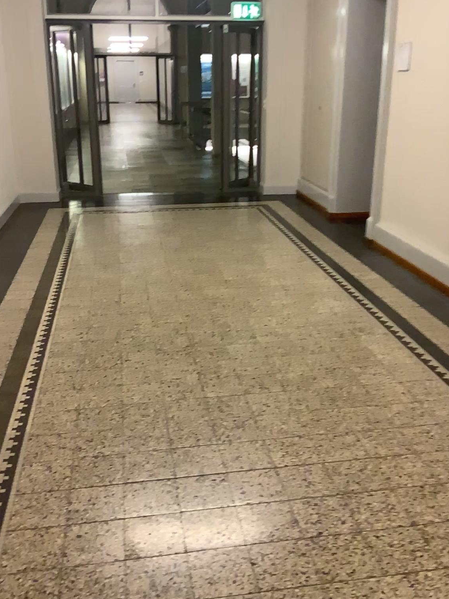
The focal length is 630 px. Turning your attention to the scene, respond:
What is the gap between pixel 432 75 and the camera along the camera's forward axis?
4356 mm

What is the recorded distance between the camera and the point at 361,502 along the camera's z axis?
235cm

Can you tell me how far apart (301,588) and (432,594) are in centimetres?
39

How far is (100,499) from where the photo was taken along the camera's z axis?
2353mm

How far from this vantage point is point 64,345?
3643mm

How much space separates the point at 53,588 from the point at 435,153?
12.2ft

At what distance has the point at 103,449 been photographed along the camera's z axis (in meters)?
2.66

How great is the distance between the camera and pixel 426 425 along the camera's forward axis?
2.85m

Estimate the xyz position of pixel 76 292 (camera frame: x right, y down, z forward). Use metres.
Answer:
(-1.05, -0.05, 4.47)

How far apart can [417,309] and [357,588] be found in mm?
2522

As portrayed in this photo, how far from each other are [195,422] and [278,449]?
1.35 feet

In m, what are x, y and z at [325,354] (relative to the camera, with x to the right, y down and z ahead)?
(0.57, 0.31, 3.57)

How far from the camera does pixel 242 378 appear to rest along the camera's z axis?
329 cm

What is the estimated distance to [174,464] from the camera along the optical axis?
8.43ft

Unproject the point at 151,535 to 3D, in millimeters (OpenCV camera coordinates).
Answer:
(-250, 797, 2181)

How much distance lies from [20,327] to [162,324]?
0.87 metres

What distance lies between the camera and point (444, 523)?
2.25 m

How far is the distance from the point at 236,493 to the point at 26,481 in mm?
811
